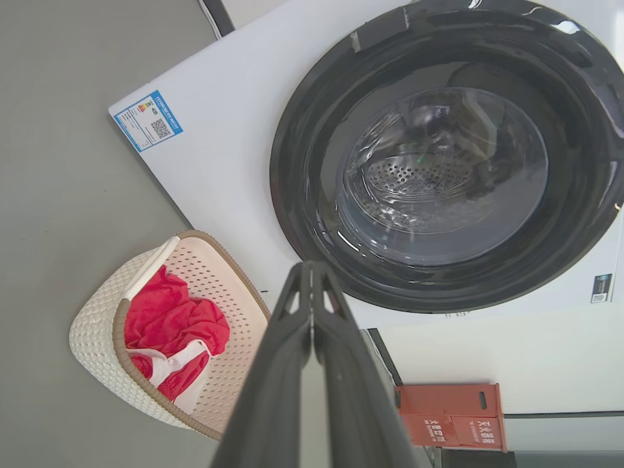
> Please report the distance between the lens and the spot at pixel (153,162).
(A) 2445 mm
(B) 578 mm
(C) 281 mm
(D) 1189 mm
B
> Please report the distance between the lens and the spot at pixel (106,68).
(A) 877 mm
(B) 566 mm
B
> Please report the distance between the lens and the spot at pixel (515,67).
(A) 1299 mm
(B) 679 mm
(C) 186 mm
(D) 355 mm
D
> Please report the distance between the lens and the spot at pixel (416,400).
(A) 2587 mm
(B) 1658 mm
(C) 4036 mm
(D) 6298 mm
B
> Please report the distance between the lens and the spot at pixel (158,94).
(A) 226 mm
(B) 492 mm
B
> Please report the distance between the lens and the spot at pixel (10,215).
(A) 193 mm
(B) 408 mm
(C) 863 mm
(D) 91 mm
B
